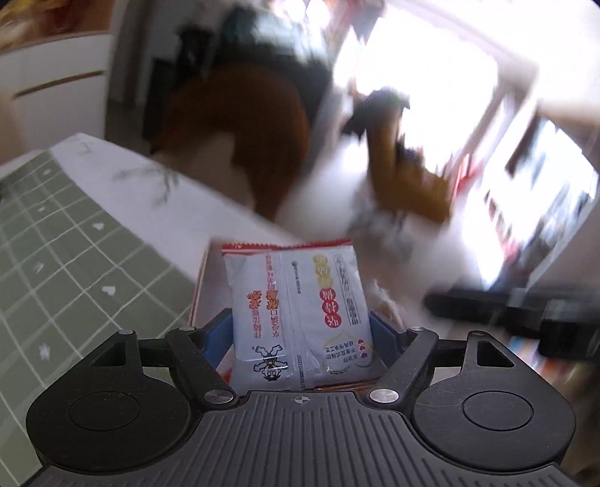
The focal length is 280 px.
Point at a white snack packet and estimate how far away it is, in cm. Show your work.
Location: (296, 314)
Edge pixels: (233, 319), (367, 310)
Span in pixels = sqrt((367 - 233)^2 + (319 - 310)^2) = 134 px
Real span: about 6.4 cm
Distance = focal length * real span / span in pixels = 280 * 6.4 / 134 = 13.4 cm
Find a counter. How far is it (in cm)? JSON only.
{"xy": [150, 180], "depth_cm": 38.4}
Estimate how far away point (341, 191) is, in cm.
239.0
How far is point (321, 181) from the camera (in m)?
2.405
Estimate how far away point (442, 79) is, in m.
3.192
